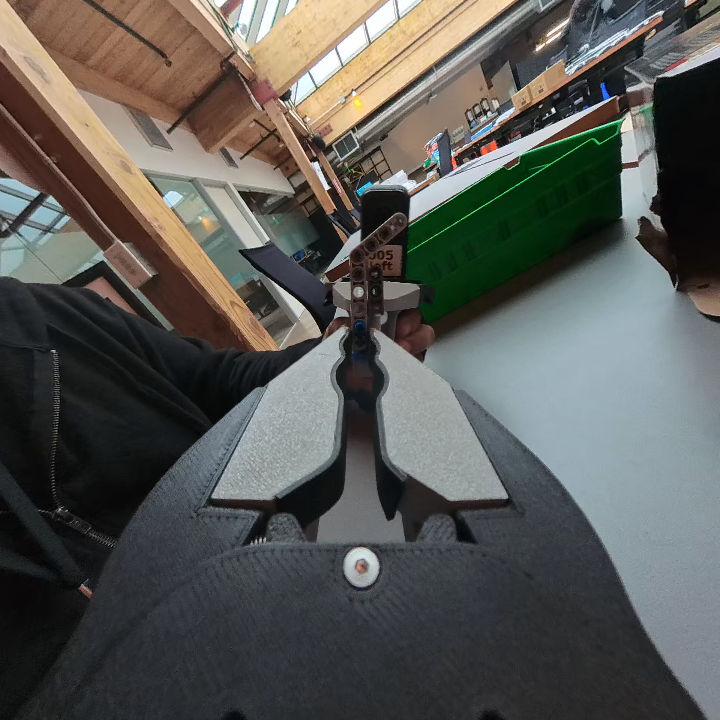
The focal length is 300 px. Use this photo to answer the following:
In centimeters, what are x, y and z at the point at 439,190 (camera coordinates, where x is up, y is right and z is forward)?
(62.8, 29.3, 111.7)

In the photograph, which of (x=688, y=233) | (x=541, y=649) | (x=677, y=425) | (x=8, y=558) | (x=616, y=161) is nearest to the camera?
(x=541, y=649)

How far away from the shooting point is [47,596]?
7.98 inches

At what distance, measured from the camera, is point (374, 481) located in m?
0.24

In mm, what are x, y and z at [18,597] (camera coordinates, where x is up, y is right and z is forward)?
(-153, -219, 194)

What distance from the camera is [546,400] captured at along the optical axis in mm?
216

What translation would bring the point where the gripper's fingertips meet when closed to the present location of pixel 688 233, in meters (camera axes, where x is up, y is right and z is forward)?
(0.083, 0.252, 0.079)

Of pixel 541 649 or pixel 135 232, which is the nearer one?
pixel 541 649

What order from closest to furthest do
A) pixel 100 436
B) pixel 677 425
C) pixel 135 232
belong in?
pixel 677 425
pixel 100 436
pixel 135 232

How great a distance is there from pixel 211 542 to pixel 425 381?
0.232ft

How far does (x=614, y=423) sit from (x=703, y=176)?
6.90 inches

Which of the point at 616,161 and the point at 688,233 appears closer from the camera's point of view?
the point at 688,233

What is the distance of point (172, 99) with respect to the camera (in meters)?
4.04

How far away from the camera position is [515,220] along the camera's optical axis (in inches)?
14.13

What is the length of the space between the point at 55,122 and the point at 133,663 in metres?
1.20

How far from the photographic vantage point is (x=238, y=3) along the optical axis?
12.032ft

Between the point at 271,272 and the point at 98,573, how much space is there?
46.00 inches

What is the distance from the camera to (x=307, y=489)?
67 mm

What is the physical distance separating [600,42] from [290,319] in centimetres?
443.5

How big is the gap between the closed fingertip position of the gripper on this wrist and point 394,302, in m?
0.04

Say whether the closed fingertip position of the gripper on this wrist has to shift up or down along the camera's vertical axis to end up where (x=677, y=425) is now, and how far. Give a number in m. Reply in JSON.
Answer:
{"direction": "down", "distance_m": 0.048}

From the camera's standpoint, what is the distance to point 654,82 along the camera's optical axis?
0.579 ft

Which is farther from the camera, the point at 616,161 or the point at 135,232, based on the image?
the point at 135,232

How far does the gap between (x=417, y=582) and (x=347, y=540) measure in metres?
0.19

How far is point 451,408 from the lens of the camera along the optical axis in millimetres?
88

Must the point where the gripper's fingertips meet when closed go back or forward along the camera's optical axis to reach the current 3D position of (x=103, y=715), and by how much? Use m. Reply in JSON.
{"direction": "back", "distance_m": 0.117}

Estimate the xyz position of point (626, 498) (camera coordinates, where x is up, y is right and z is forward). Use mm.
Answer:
(-67, 129, 146)
